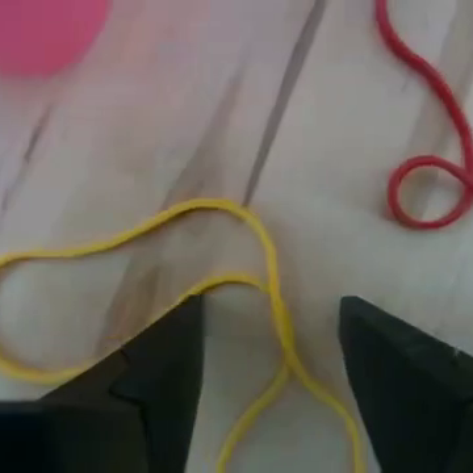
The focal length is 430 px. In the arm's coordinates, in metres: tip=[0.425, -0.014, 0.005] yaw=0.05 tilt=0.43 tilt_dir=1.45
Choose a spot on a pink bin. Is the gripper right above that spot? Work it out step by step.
Pink bin: at (30, 37)
Spot straight below the gripper: (274, 315)
Error right in the picture ≈ -0.059 m
Error up in the picture ≈ 0.066 m
Picture right, in the arm's axes = (cos(yaw), sin(yaw)) = (cos(0.05), sin(0.05)) = (0.999, 0.050)
Picture up, in the arm's axes = (-sin(yaw), cos(yaw)) = (-0.050, 0.999)
Move = error right × picture right + error up × picture up = -0.059 × (0.999, 0.050) + 0.066 × (-0.050, 0.999) = (-0.062, 0.063) m
Goal = tip + move = (0.425, -0.014) + (-0.062, 0.063) = (0.363, 0.049) m
Distance to move = √((-0.062)² + 0.063²) = 0.088 m
Lined up (within 0.02 m)? 0.088 ≥ 0.02, so no
